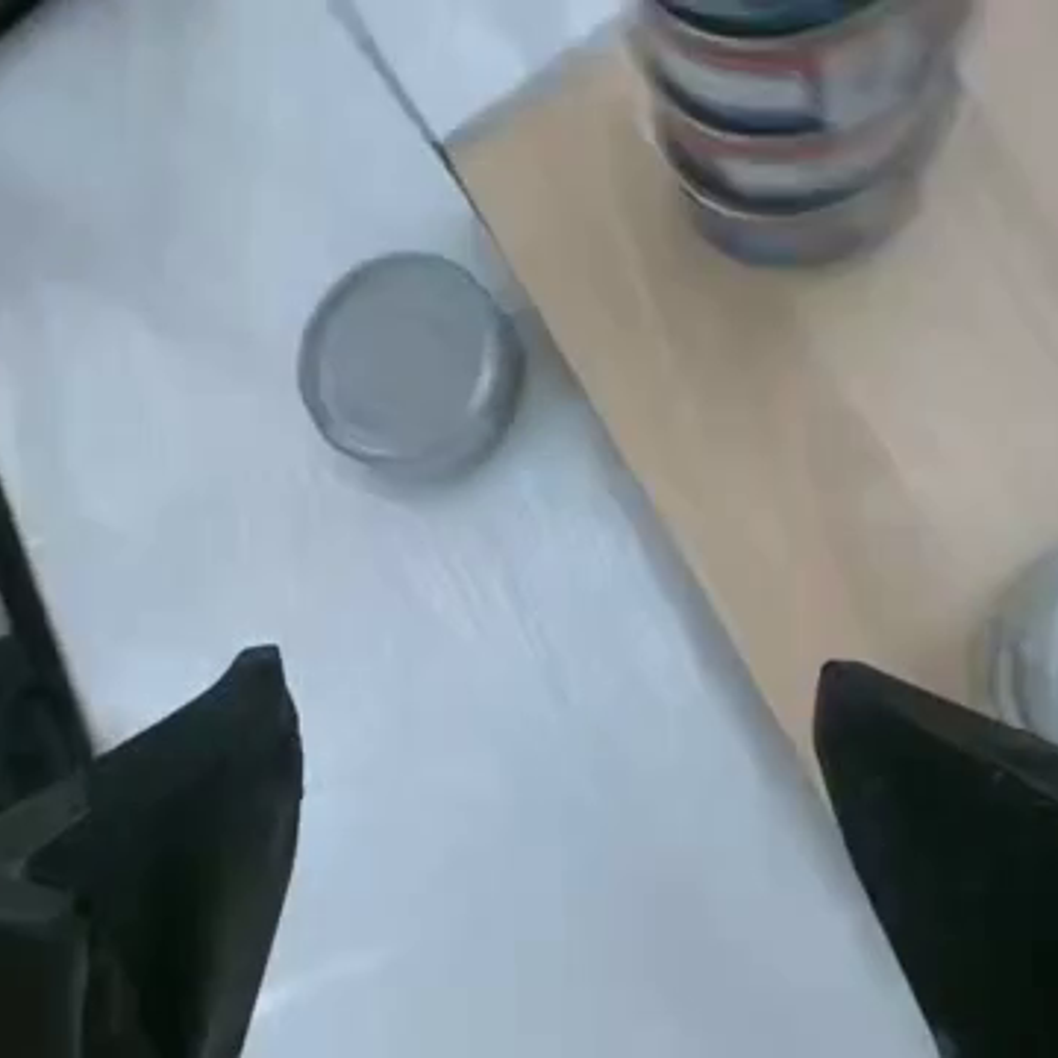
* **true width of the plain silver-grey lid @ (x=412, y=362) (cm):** 8.8
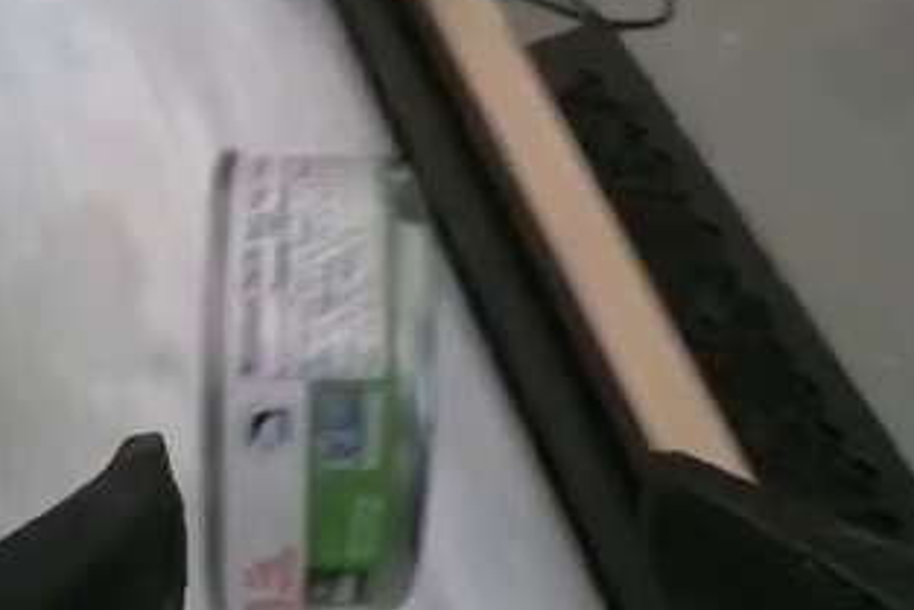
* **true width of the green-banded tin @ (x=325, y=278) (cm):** 3.0
